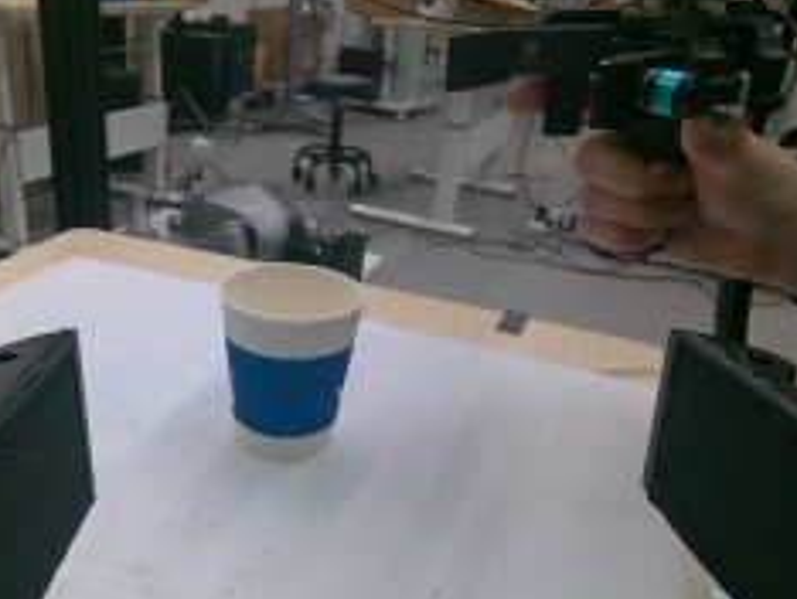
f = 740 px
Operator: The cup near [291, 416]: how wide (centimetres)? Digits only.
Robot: 6.3
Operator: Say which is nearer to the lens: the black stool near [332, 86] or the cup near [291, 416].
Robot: cup
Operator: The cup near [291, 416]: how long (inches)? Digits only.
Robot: 4.3
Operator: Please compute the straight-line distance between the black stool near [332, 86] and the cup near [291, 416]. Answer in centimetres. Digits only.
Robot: 289.0
